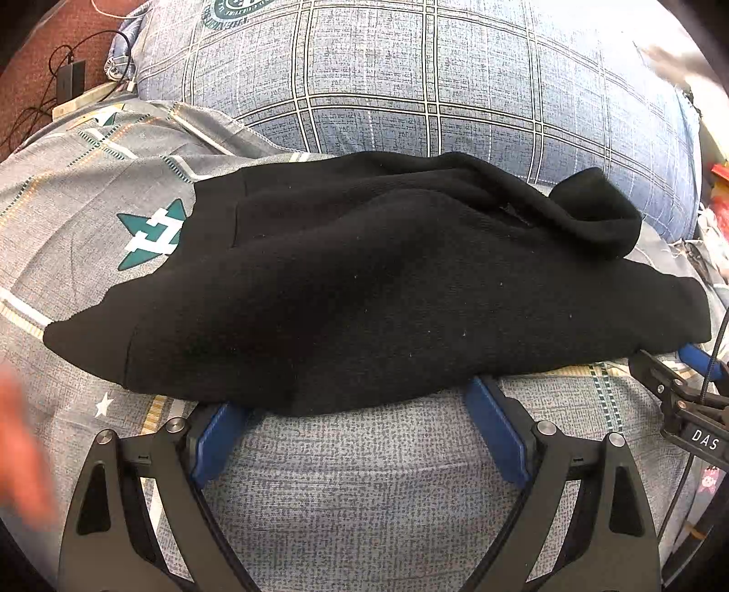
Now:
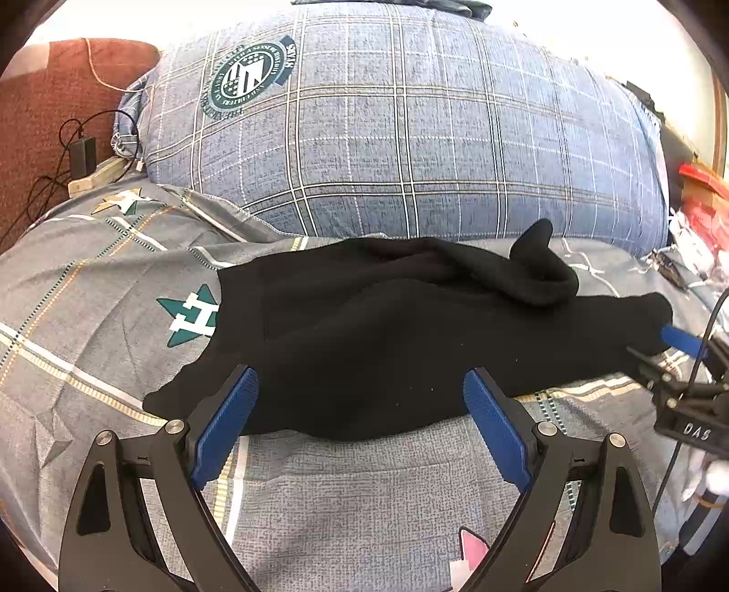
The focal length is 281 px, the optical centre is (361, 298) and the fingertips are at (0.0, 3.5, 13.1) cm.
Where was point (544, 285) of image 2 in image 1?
[604, 223]
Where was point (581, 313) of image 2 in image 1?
[628, 276]
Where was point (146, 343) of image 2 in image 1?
[95, 265]
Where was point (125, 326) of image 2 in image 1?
[74, 244]
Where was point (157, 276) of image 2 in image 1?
[123, 189]
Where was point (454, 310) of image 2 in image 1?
[493, 238]
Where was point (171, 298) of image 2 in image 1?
[133, 214]
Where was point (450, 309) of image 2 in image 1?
[488, 236]
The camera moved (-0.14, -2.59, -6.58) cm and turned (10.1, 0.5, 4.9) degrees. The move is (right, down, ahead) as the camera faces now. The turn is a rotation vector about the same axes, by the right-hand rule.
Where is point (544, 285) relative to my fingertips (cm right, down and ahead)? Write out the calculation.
Match in image 1: (604, 223)
Lens distortion: too large to triangulate
Depth by eye ≈ 22.1 cm
Right of the camera ≈ 17.0 cm
Down from the camera ≈ -1.2 cm
Offset = (right, down, depth) − fingertips = (17.0, -1.2, 22.1) − (0.0, 3.5, 13.1) = (17.0, -4.7, 9.0) cm
Would the fingertips close on that exact spot? no
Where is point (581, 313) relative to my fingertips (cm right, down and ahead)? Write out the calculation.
Match in image 1: (628, 276)
Lens distortion: too large to triangulate
Depth by eye ≈ 23.4 cm
Right of the camera ≈ 23.7 cm
Down from the camera ≈ 1.6 cm
Offset = (right, down, depth) − fingertips = (23.7, 1.6, 23.4) − (0.0, 3.5, 13.1) = (23.7, -1.9, 10.3) cm
Would the fingertips close on that exact spot? no
